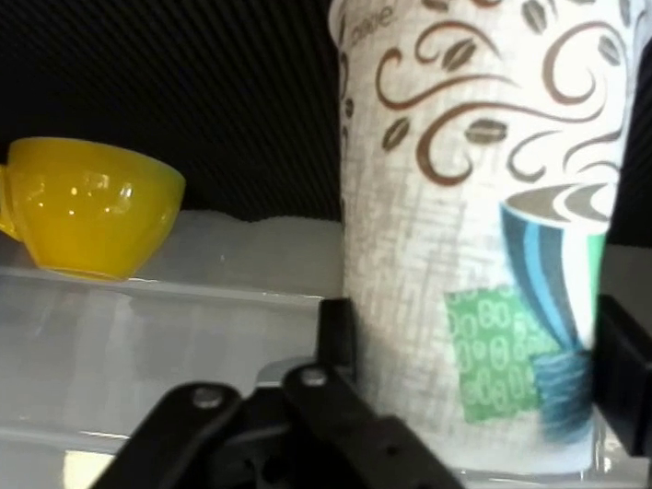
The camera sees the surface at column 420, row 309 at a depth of 14.2 cm.
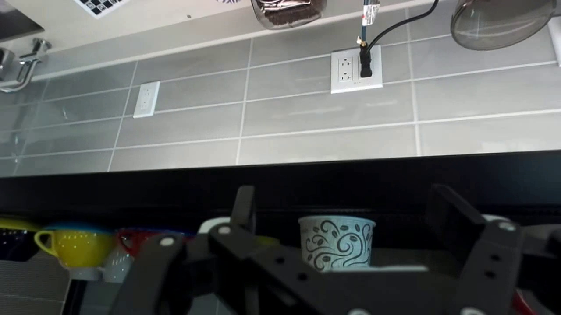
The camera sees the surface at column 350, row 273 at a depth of 9.3 cm.
